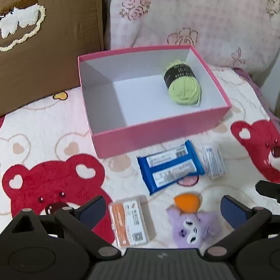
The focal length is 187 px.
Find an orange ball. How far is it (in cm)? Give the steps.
Location: (186, 202)
Opposite edges: (174, 203), (201, 203)
Span in the image = 201 - 174 = 27 px
Real span ≈ 5.5 cm
Distance = focal length * real span / span in the image = 187 * 5.5 / 27 = 38.1 cm
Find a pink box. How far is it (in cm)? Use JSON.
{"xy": [159, 129], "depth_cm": 35.1}
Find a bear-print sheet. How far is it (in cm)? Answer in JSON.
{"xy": [34, 150], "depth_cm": 35.3}
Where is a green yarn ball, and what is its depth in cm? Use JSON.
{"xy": [184, 87], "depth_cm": 42.0}
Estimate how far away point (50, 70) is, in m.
0.342
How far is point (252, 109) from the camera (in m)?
0.519
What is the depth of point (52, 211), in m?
0.317
